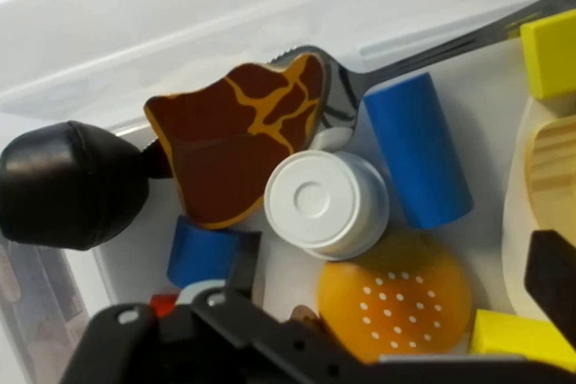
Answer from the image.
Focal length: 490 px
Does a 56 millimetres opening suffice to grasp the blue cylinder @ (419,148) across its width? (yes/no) yes
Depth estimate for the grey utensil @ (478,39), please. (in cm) ~21.1 centimetres
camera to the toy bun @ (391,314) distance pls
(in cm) ~21.7 centimetres
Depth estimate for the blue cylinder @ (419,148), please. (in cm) ~19.9 centimetres
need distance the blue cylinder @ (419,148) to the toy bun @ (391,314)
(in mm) ~74 millimetres
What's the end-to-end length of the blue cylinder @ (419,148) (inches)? ~2.4 inches
